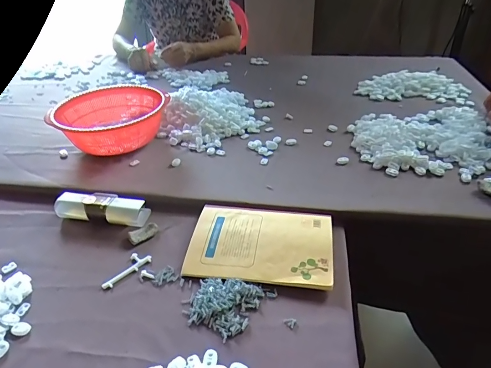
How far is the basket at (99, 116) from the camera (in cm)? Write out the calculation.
Endpoints: (44, 120), (170, 99)
Physical size ≈ 29.0 cm
Size in the image = √((170 − 44)² + (120 − 99)²) = 128 px
Focal length ≈ 350 px
Distance = focal length × physical size ÷ size in the image = 350 × 29.0 ÷ 128 = 79.3 cm
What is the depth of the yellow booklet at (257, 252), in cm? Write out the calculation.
Endpoints: (190, 239), (333, 253)
Physical size ≈ 21.2 cm
Size in the image = √((333 − 190)² + (253 − 239)²) = 144 px
Distance = focal length × physical size ÷ size in the image = 350 × 21.2 ÷ 144 = 51.5 cm
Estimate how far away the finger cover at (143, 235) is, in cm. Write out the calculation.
Endpoints: (128, 240), (158, 227)
Physical size ≈ 5.1 cm
Size in the image = √((158 − 128)² + (240 − 227)²) = 33 px
Distance = focal length × physical size ÷ size in the image = 350 × 5.1 ÷ 33 = 54.1 cm
